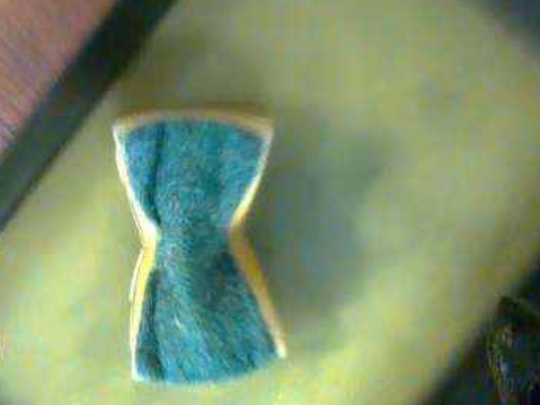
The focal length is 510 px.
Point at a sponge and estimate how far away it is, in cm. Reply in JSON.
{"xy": [192, 154], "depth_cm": 16.7}
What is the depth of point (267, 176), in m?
0.196
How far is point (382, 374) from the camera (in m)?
0.204
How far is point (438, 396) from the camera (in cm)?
20.1
